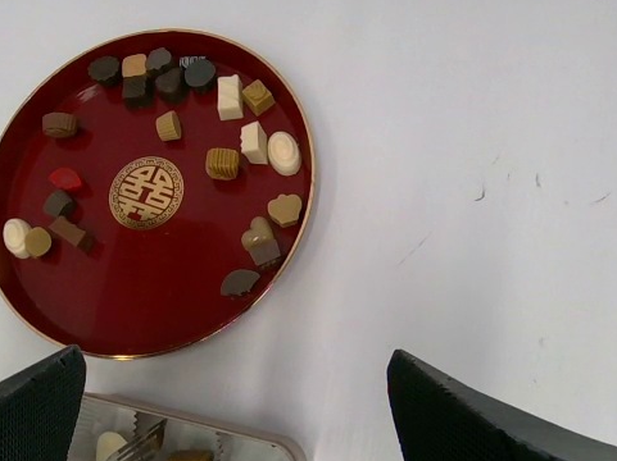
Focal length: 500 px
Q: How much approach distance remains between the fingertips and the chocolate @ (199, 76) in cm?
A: 37 cm.
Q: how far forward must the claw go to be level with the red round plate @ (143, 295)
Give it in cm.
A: 19 cm.
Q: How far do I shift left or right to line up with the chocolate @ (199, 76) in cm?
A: 4 cm left.
